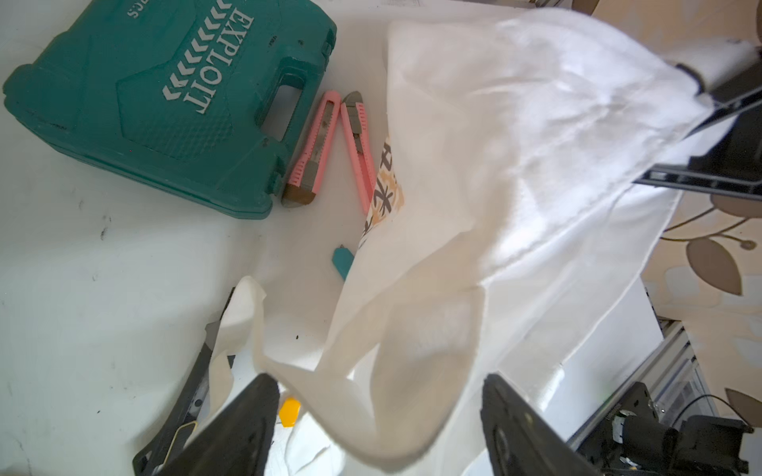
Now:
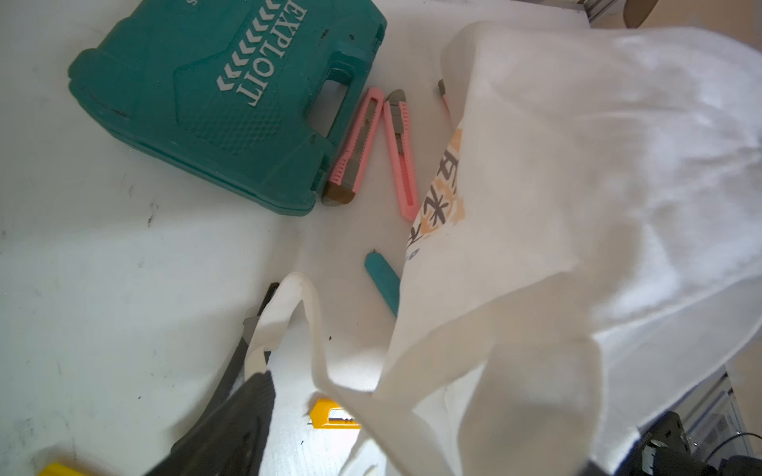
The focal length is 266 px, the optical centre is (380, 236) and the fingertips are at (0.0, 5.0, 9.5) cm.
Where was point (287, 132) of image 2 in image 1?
[238, 137]
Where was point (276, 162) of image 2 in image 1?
[227, 166]
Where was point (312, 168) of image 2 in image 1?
[266, 171]
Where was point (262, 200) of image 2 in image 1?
[217, 205]
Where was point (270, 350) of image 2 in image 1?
[233, 353]
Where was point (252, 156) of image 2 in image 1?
[202, 163]
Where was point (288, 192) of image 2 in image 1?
[242, 195]
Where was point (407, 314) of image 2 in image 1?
[347, 295]
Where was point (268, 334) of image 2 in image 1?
[230, 338]
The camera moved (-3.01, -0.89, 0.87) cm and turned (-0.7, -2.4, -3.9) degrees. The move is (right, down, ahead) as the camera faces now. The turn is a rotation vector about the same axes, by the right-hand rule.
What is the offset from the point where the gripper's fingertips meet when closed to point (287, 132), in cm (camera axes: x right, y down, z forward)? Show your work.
Match in image 1: (238, 137)
Lens distortion: small
With the camera's turn undone = (238, 137) rotated by (0.7, 2.4, 3.9) degrees = (258, 126)
Disparity in x = 258 - 287 = -29 px
Pixels from centre = 258 - 380 = -122 px
Depth = (focal length * move right - pixels from centre * move ahead) / disparity = (266 * (-3.01) - (-122) * 0.87) / (-29) = (-800.66 - (-106.14)) / (-29) = -694.52 / (-29) = 23.9 cm
Right of the camera ≈ -8.4 cm
Down from the camera ≈ -8.8 cm
Offset = (right, down, depth) - fingertips = (-8.4, -8.8, 23.9) - (0.0, 5.0, 9.5) = (-8.4, -13.8, 14.4) cm
Between the fingers? no
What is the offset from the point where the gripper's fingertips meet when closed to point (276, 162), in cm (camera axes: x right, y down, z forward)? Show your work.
Match in image 1: (227, 166)
Lens distortion: small
With the camera's turn undone = (227, 166) rotated by (0.7, 2.4, 3.9) degrees = (246, 154)
Disparity in x = 246 - 276 = -30 px
Pixels from centre = 246 - 380 = -134 px
Depth = (focal length * move right - pixels from centre * move ahead) / disparity = (266 * (-3.01) - (-134) * 0.87) / (-30) = (-800.66 - (-116.58)) / (-30) = -684.08 / (-30) = 22.8 cm
Right of the camera ≈ -8.9 cm
Down from the camera ≈ -6.0 cm
Offset = (right, down, depth) - fingertips = (-8.9, -6.0, 22.8) - (0.0, 5.0, 9.5) = (-8.9, -11.0, 13.3) cm
Between the fingers? no
